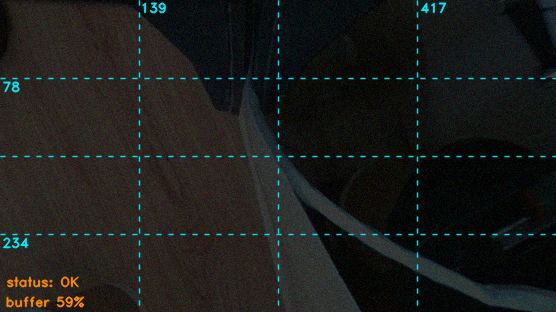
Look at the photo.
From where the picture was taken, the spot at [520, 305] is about 143 millimeters away.
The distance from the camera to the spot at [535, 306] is 143 millimeters.
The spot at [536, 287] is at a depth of 145 millimeters.
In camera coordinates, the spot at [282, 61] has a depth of 106 millimeters.
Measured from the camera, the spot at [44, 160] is 528 millimeters away.
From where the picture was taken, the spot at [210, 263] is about 481 millimeters away.
